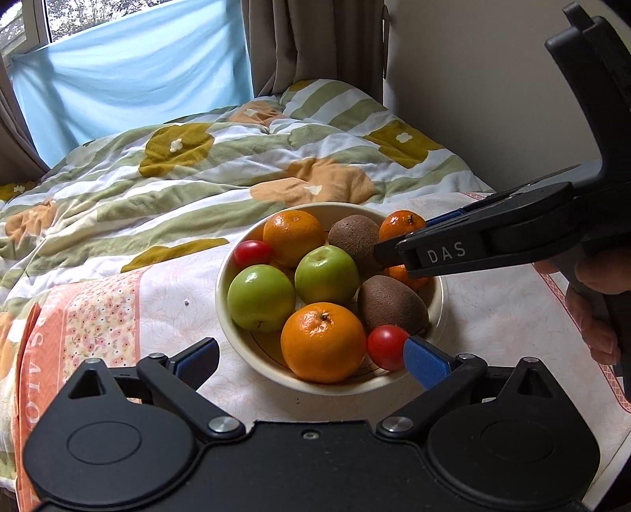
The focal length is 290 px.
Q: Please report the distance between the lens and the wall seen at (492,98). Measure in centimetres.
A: It's roughly 69.6 centimetres from the lens.
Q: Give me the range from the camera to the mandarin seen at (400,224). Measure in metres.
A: Maybe 0.196 metres.
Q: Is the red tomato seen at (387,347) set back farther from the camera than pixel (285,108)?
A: no
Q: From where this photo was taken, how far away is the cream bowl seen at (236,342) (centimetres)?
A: Close to 21.1 centimetres.
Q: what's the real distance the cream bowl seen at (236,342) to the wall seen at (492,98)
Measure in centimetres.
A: Straight line: 101.8 centimetres.
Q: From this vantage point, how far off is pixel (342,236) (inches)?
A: 10.5 inches, roughly.
